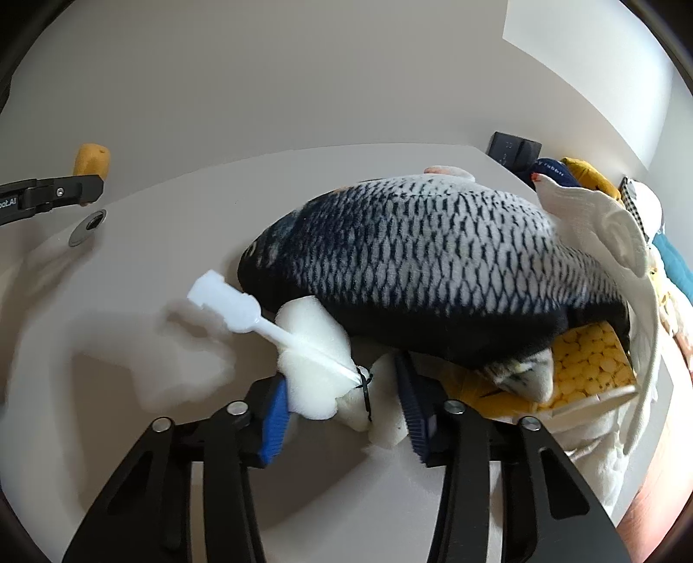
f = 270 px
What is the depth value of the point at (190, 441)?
Maybe 6.3 centimetres.
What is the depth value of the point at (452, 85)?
Maybe 27.2 centimetres.
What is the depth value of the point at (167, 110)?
Maybe 18.4 centimetres.
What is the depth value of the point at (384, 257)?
Maybe 9.8 centimetres.
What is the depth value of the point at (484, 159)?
Maybe 34.3 centimetres.
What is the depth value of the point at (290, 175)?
Maybe 25.0 centimetres.
